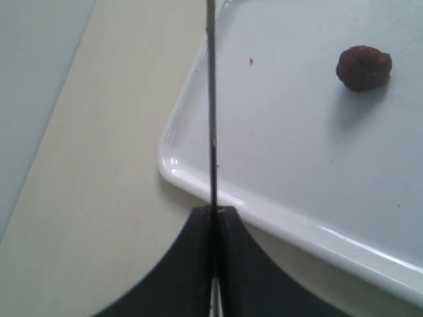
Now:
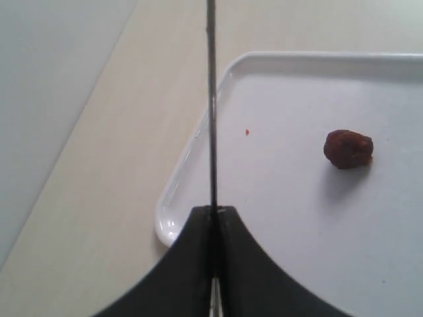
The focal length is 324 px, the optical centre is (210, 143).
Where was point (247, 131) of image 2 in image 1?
[251, 59]
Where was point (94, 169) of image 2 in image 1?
[91, 113]
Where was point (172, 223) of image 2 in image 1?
[175, 161]
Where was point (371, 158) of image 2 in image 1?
[388, 77]
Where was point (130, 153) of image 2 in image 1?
[127, 94]
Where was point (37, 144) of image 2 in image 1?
[30, 90]
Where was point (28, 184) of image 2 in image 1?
[25, 132]
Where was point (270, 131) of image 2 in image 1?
[276, 57]
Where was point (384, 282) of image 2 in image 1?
[399, 205]
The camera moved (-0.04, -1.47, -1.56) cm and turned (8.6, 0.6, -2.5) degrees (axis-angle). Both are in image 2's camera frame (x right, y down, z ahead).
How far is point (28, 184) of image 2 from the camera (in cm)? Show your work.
Same point in image 1: (25, 132)
Lens distortion: small
Without the rotation = (25, 132) rotated by (-8.6, -0.6, 2.5) degrees = (19, 173)
Disparity in y = 173 - 184 = -11 px
Pixels from centre = 173 - 143 = 30 px
Depth = (focal length * move down - pixels from centre * move ahead) / disparity = (324 * (-1.47) - 30 * (-1.56)) / (-11) = (-476.28 - (-46.8)) / (-11) = -429.48 / (-11) = 39.0 cm
